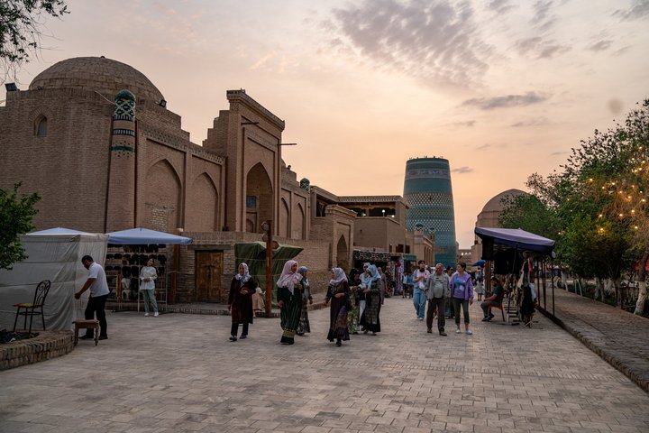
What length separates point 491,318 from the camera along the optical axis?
13961mm

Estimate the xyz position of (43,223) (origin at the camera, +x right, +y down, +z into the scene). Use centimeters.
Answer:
(-890, 21, 1675)

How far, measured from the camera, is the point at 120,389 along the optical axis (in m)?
5.84

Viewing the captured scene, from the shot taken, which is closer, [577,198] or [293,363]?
[293,363]

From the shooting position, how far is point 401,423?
15.6 feet

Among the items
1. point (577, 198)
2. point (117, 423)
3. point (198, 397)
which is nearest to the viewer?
point (117, 423)

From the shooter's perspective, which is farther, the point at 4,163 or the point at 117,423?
the point at 4,163

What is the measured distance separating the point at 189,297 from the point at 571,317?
10.7 meters

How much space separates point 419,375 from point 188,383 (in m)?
2.87

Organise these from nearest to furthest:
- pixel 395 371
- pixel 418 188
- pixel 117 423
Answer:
pixel 117 423 → pixel 395 371 → pixel 418 188

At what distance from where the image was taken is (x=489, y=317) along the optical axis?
13.7 m

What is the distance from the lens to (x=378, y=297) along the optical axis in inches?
420

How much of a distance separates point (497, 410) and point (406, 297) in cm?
1847

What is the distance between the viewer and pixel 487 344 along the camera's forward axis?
9648 millimetres

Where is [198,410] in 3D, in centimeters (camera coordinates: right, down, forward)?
(-121, 186, 507)

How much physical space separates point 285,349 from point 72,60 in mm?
17988

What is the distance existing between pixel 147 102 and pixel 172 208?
4008 millimetres

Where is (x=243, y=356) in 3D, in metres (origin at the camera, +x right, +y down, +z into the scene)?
(-1.20, 2.09, 7.89)

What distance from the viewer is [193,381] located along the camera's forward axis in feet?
20.6

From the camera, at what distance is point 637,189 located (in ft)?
48.1

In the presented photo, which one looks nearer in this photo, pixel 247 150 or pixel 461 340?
pixel 461 340

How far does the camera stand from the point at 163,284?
613 inches

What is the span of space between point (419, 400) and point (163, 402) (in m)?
2.64
